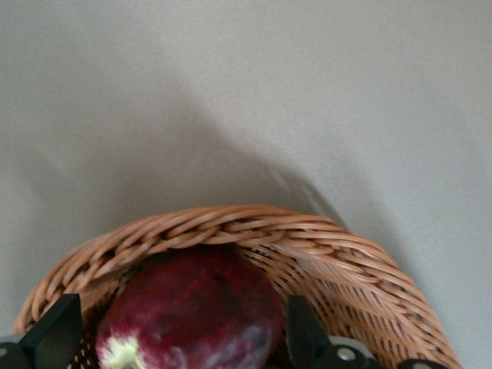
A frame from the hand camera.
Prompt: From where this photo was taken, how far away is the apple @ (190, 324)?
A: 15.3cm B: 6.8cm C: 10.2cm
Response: A: 15.3cm

